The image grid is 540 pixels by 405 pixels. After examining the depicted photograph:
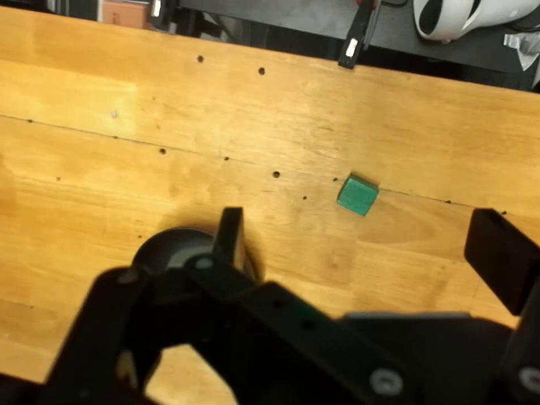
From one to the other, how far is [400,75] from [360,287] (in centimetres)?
27.6

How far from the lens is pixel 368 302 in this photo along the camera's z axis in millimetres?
556

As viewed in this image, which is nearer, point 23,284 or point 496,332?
point 496,332

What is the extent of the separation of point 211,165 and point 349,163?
0.592ft

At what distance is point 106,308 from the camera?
0.312 ft

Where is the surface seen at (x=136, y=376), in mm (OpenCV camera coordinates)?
(-30, 39, 93)

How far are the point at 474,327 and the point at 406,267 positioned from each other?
46.4 centimetres

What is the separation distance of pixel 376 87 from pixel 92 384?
1.551 feet

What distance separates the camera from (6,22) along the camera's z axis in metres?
0.56

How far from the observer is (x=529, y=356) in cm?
7.1

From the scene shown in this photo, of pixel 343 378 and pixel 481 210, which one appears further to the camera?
pixel 481 210

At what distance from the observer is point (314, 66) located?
49.7 cm

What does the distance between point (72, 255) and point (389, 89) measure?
1.678 feet

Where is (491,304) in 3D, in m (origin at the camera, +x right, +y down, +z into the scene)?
(0.285, 0.132, 0.522)

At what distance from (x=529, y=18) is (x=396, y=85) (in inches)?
6.28

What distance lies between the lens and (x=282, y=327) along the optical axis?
82 millimetres

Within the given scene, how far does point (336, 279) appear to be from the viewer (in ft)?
1.83

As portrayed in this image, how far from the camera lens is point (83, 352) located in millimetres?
82

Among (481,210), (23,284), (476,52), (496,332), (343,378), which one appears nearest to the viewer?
(343,378)

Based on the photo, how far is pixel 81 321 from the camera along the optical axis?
9.1 centimetres

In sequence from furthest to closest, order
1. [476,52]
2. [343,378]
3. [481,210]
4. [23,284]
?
[23,284] > [476,52] > [481,210] > [343,378]

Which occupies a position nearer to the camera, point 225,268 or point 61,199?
point 225,268

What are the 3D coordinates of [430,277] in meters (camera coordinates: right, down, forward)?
(0.209, 0.097, 0.529)
